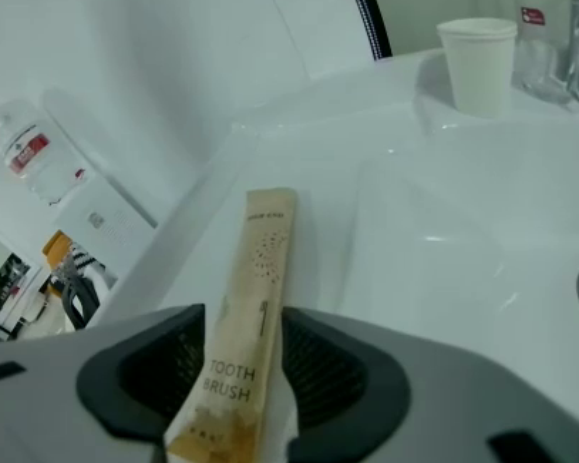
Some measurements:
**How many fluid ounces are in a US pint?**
There are 16 fluid ounces in a US pint.

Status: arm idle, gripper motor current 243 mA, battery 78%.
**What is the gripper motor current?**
The gripper motor current is 243 mA.

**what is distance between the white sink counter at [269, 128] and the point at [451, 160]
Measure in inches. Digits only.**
9.4

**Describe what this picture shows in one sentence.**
A gripper with two black fingers is over a tan paper toothbrush packet on a white sink counter, with a white cup and a clear bottle in the background.

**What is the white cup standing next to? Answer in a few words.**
A clear bottle

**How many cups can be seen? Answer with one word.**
One

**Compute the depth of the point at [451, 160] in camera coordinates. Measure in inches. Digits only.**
6.2

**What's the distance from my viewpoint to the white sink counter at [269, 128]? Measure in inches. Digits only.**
11.7

